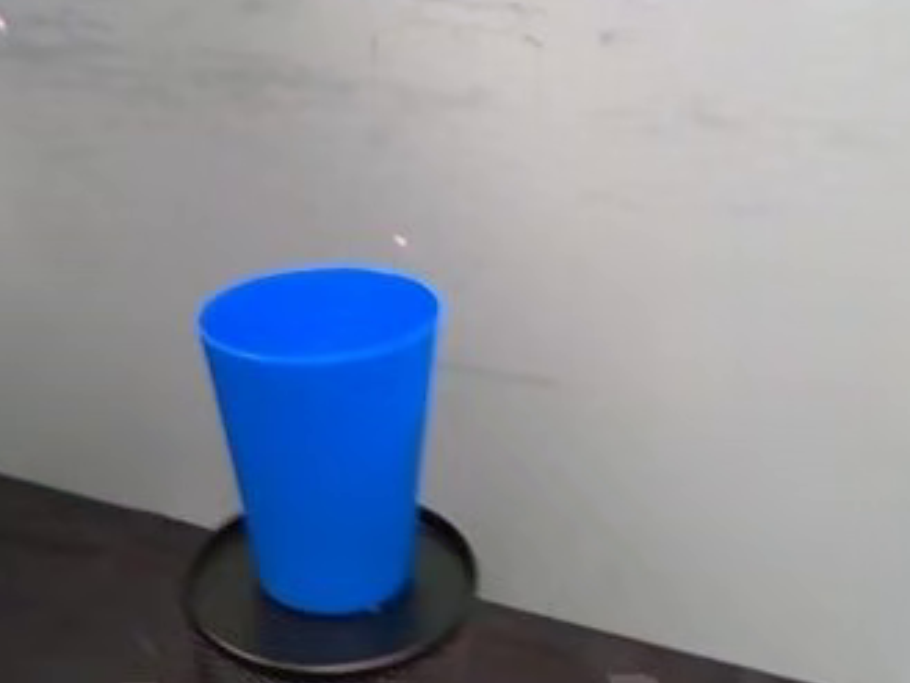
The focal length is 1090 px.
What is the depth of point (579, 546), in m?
0.78
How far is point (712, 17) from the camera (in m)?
0.60
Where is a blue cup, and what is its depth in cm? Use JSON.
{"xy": [344, 501], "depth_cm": 27.6}
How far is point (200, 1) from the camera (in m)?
0.73
